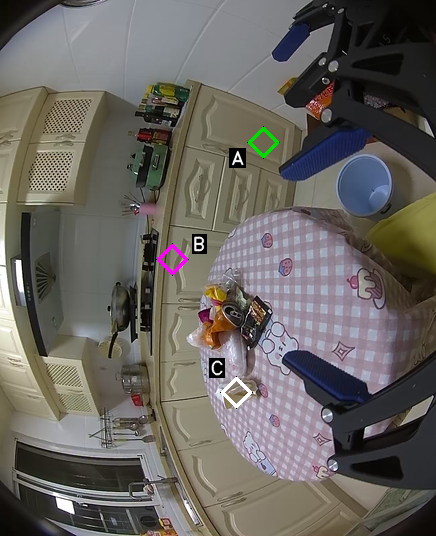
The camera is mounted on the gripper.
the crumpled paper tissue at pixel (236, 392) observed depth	33 cm
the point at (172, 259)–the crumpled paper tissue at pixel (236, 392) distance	77 cm
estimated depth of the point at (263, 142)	103 cm
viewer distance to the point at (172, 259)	100 cm
